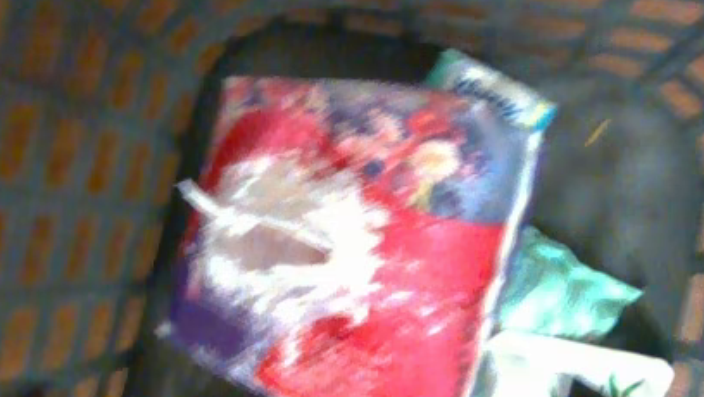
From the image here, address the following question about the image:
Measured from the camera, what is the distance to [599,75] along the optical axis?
0.250 meters

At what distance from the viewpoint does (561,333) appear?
232mm

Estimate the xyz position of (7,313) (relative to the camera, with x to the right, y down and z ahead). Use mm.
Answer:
(-121, 40, 186)

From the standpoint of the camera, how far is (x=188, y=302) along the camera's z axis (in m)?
0.219

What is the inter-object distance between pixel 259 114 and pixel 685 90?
0.543ft

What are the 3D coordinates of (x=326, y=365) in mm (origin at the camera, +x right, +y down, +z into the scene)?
(-9, 55, 185)

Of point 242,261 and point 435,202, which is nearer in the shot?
point 435,202

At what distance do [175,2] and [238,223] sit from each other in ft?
0.316

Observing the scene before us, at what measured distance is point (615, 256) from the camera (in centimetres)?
25.6

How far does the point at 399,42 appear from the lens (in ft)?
0.866

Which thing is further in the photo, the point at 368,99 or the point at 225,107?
the point at 225,107

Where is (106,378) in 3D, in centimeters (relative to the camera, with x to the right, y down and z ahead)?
(-11.5, 8.4, 25.1)

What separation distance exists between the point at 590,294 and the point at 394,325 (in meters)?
0.102

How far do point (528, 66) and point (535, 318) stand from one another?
4.36 inches

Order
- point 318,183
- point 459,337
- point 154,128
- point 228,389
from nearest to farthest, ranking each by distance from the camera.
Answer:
1. point 459,337
2. point 318,183
3. point 154,128
4. point 228,389

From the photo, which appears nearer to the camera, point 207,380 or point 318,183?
point 318,183

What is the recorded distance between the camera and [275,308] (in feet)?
0.641

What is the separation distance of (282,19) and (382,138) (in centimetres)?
11.3

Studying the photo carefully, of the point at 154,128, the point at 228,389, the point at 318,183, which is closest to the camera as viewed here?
the point at 318,183

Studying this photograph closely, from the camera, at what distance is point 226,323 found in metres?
0.207

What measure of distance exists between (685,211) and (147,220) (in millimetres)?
236

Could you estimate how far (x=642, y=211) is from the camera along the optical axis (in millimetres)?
255

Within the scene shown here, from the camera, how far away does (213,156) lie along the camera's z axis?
0.757ft
